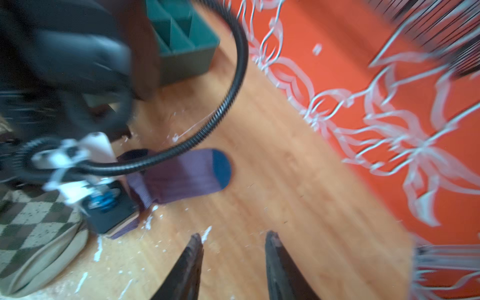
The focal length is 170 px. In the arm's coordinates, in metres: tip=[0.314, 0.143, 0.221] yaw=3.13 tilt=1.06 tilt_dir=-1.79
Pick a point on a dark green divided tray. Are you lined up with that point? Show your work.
Dark green divided tray: at (187, 41)
Going straight down, the gripper lands at: (187, 252)
Gap right in the image ≈ -0.060 m
Gap up in the image ≈ 0.384 m
Image right, in the arm's axes = (cos(yaw), sin(yaw)) = (cos(3.13), sin(3.13)) = (-1.000, 0.012)
Image up, in the arm's axes = (-sin(yaw), cos(yaw)) = (-0.012, -1.000)
Move = gap right * image right + gap up * image up = -0.060 * (-1.000, 0.012) + 0.384 * (-0.012, -1.000) = (0.055, -0.385) m
Target = tip + move = (0.314, 0.143) + (0.055, -0.385) = (0.369, -0.242) m
Length of the move = sqrt(0.055^2 + (-0.385)^2) = 0.389 m
Lined up (within 0.02 m)? 0.389 >= 0.02, so no
